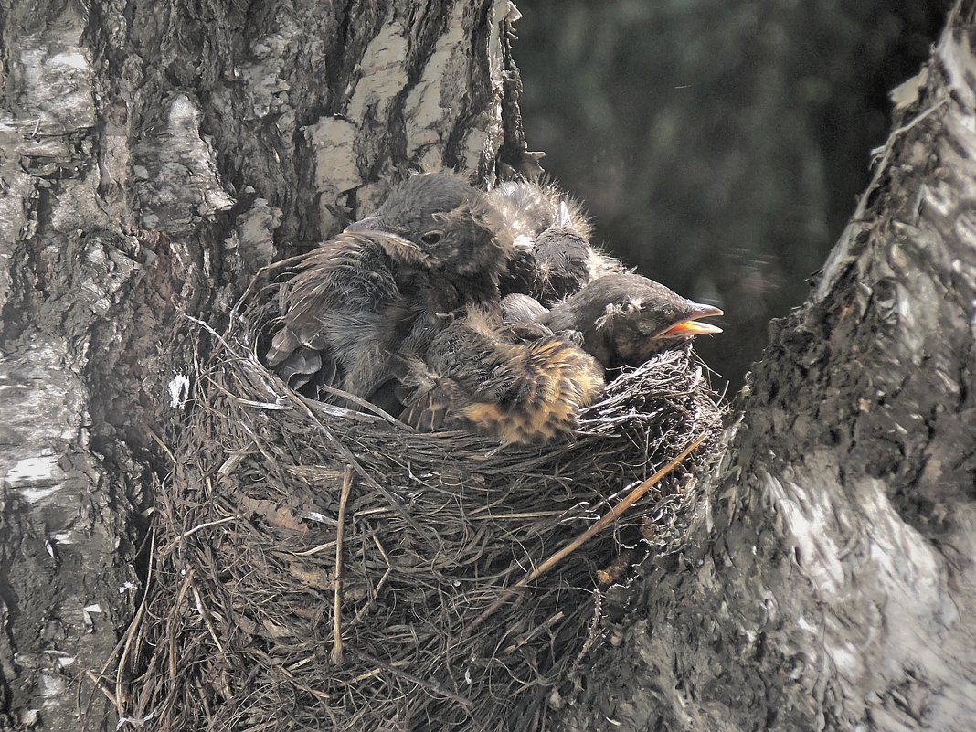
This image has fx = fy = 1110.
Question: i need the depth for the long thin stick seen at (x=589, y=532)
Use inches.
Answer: 10.8 inches

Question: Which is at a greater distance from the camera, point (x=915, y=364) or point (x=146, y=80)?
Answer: point (x=146, y=80)

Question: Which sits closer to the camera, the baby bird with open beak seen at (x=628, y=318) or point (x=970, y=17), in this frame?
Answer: point (x=970, y=17)

